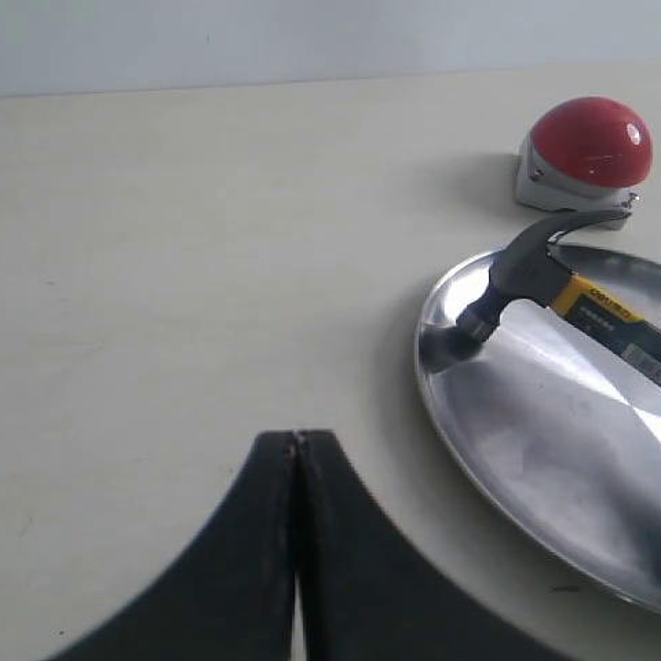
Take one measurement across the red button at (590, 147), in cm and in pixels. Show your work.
True size ≈ 6.8 cm
Edges: (580, 180), (607, 99)
Apparent size = √((607 - 580)² + (180 - 99)²) = 85 px
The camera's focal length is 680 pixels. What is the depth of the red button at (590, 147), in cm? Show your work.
Depth = focal length × true size / apparent size = 680 × 6.8 / 85 = 54.4 cm
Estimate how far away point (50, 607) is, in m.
0.277
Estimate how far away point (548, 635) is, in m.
0.294
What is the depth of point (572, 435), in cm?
37.2
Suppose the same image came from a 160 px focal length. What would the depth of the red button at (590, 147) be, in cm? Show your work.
Depth = focal length × true size / apparent size = 160 × 6.8 / 85 = 12.8 cm
